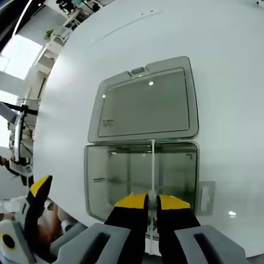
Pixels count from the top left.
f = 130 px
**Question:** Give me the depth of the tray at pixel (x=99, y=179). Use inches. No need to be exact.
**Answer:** 8

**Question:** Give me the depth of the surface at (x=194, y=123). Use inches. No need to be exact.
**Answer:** 5

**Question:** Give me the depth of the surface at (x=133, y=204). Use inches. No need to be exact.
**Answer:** 3

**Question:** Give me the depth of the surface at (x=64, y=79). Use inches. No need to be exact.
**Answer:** 17

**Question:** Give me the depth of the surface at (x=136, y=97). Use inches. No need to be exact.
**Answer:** 7

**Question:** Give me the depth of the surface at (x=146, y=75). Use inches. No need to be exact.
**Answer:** 7

